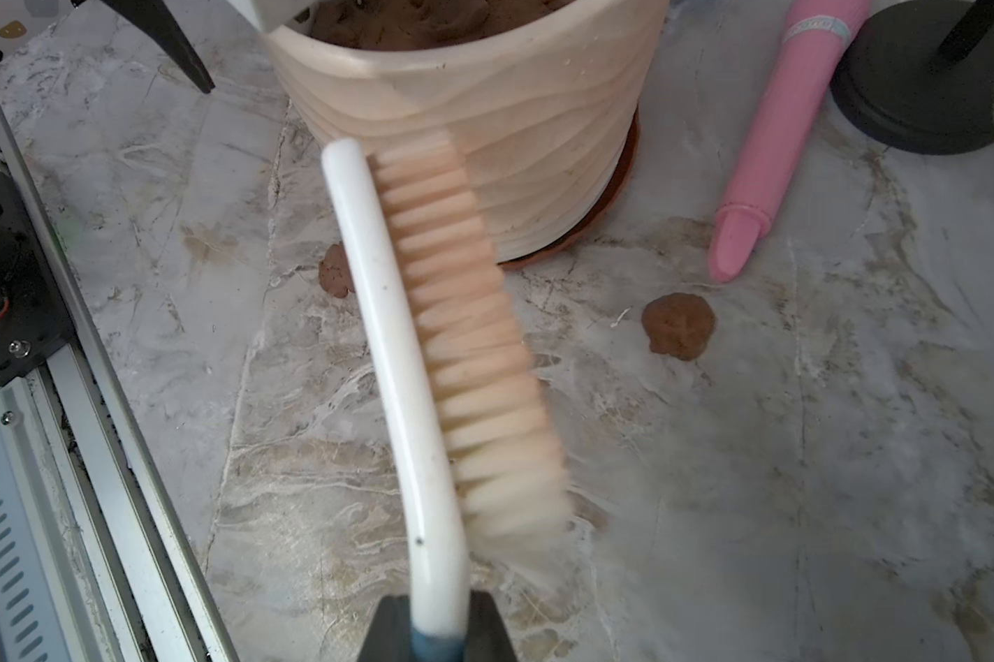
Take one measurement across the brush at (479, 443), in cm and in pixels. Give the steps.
Actual size ≈ 3.1 cm
Opposite edges: (394, 456), (556, 433)
Size in pixels = √((556 - 394)² + (456 - 433)²) = 164 px
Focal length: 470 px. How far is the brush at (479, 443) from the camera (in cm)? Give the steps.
Distance = focal length × actual size / size in pixels = 470 × 3.1 / 164 = 8.9 cm
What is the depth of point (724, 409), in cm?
27.8
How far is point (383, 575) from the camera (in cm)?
28.1
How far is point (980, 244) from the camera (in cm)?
28.3
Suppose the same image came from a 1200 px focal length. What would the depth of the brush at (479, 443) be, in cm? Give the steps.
Distance = focal length × actual size / size in pixels = 1200 × 3.1 / 164 = 22.7 cm
